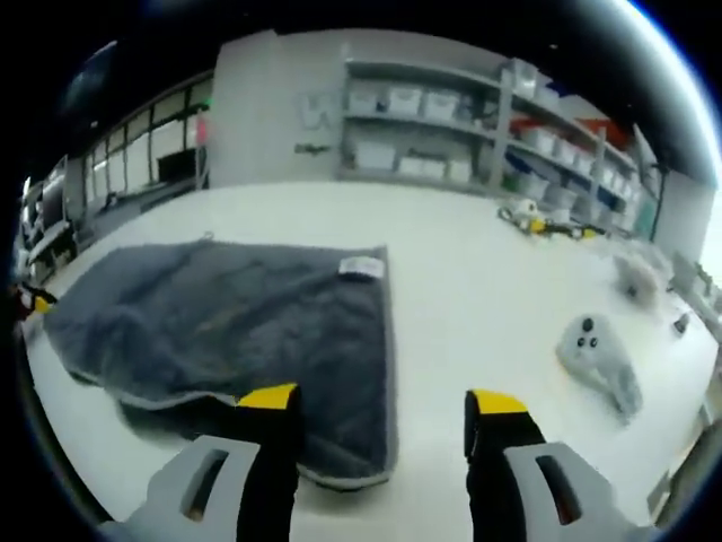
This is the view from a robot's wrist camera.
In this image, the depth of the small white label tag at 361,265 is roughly 0.3 m.
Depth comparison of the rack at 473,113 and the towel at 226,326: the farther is the rack.
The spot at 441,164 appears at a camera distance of 2.2 m.
